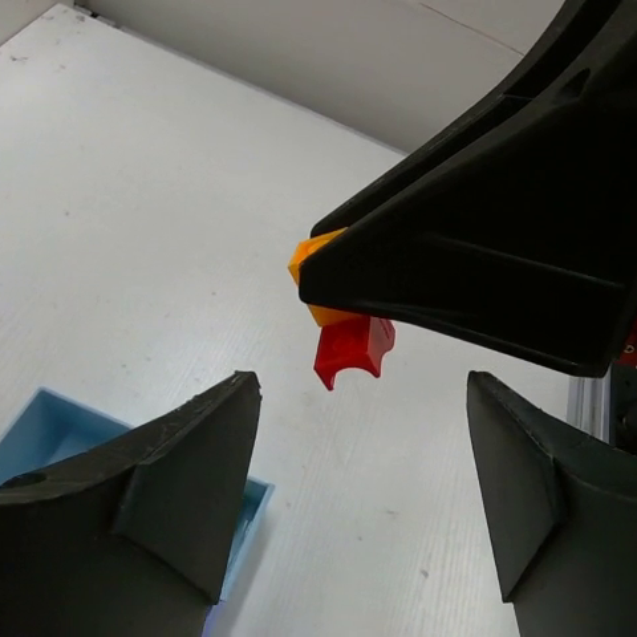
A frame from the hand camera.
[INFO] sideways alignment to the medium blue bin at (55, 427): left by 22.7 cm
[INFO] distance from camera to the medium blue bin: 37.0 cm
